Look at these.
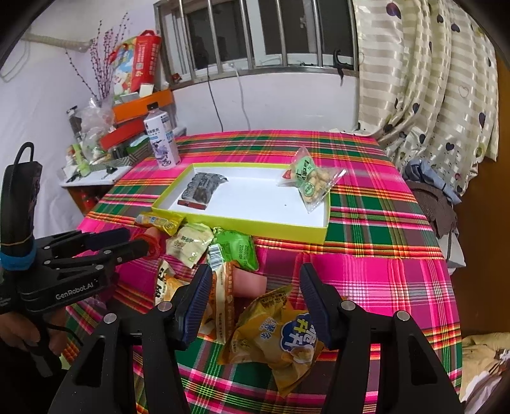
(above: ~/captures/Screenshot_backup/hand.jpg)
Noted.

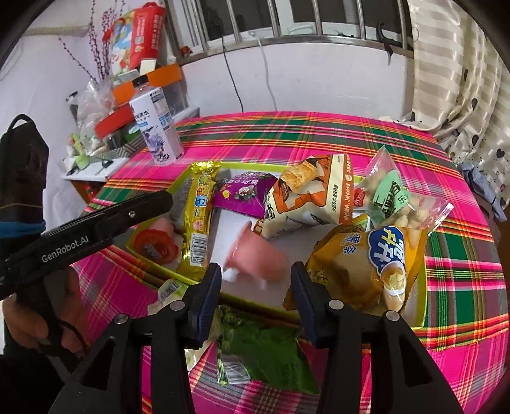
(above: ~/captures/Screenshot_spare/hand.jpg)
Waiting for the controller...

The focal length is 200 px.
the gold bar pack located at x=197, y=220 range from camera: 7.2 inches
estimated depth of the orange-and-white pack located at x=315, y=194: 5.4 inches
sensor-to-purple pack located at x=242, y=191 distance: 7.7 inches
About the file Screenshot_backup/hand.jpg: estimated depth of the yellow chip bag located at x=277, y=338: 4.7 inches
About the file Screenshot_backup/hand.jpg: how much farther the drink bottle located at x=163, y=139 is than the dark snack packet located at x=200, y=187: 3.1 inches
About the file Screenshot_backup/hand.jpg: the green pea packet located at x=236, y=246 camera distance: 8.8 inches
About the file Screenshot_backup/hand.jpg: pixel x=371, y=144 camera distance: 19.2 inches
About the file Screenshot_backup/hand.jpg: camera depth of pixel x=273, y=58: 24.7 inches
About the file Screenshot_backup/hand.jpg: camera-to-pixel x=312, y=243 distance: 10.0 inches
